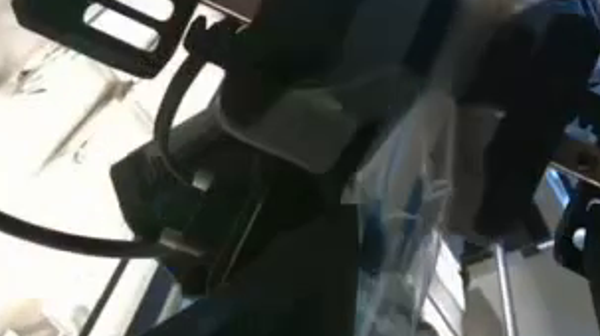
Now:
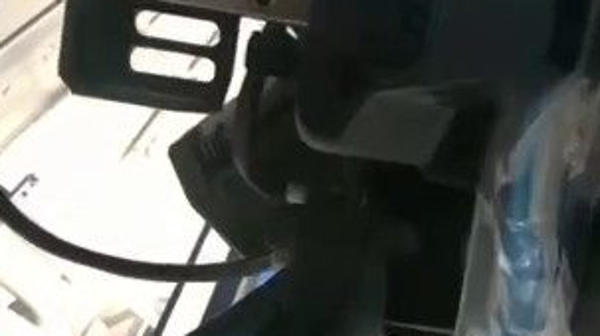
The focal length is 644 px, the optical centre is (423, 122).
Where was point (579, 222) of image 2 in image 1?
on the gripper
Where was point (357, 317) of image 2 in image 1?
on the gripper
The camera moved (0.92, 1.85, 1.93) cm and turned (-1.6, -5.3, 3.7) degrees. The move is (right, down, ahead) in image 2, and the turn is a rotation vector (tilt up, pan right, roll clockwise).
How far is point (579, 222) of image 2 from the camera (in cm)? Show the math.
Match in image 1: it moves with the camera, so can't triangulate
Estimated depth ~ 9.2 cm
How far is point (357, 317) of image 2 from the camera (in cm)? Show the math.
Match in image 1: it moves with the camera, so can't triangulate
Estimated depth ~ 7.4 cm
